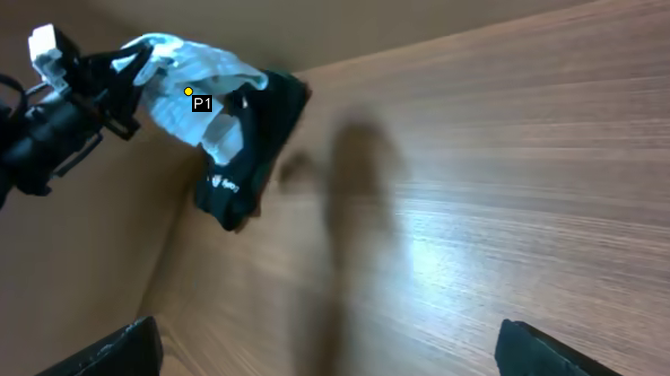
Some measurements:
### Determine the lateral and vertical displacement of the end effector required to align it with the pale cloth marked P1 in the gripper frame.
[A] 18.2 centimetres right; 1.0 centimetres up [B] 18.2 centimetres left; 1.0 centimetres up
B

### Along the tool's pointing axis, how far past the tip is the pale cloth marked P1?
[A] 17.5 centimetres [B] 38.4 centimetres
B

